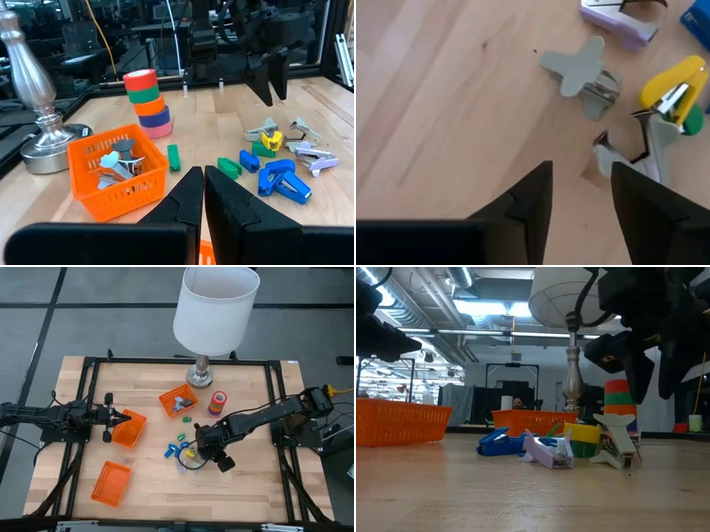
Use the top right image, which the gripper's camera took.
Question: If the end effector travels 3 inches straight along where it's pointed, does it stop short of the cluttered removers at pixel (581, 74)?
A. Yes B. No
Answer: B. No

